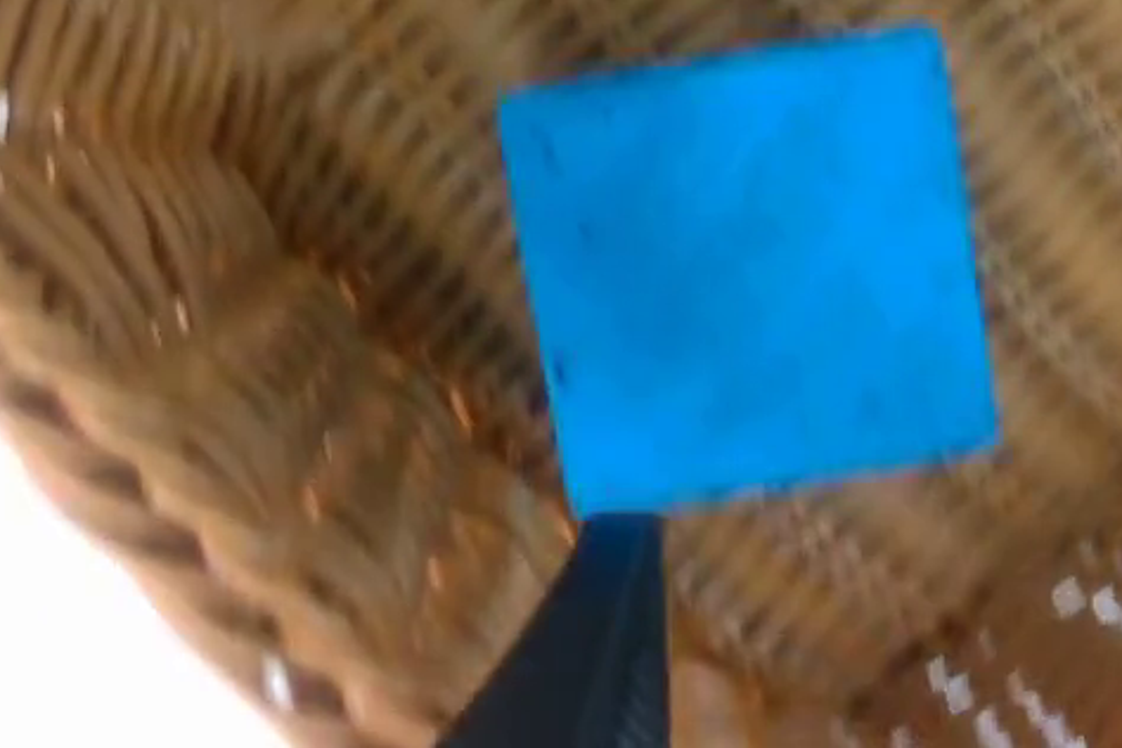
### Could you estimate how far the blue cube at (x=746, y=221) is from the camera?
about 15.9 cm

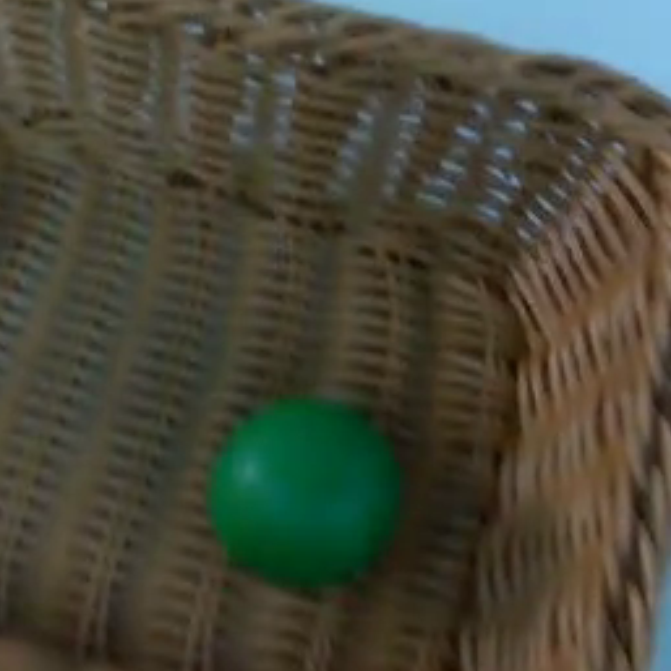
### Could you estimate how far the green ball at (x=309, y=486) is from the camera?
about 35.7 cm

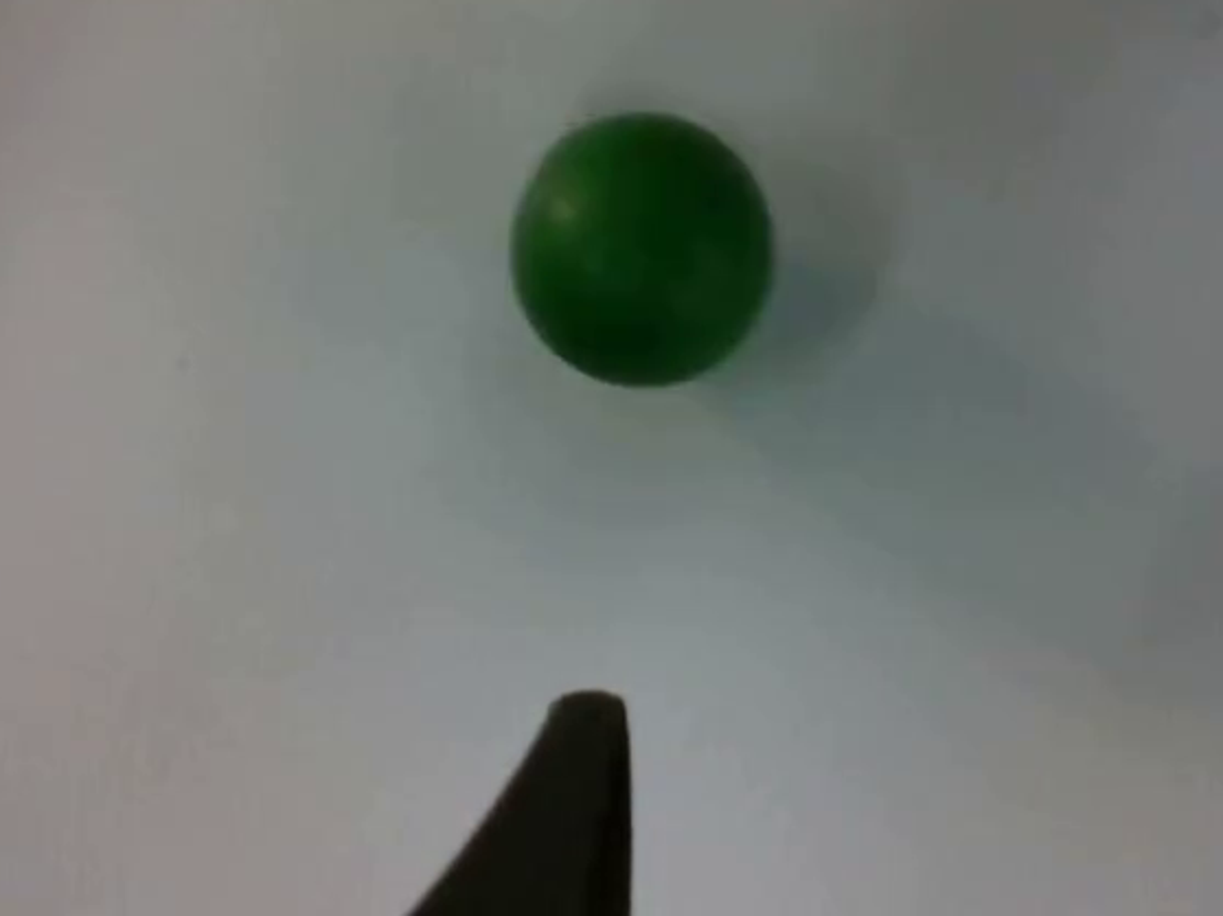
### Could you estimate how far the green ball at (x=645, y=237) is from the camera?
about 20.1 cm

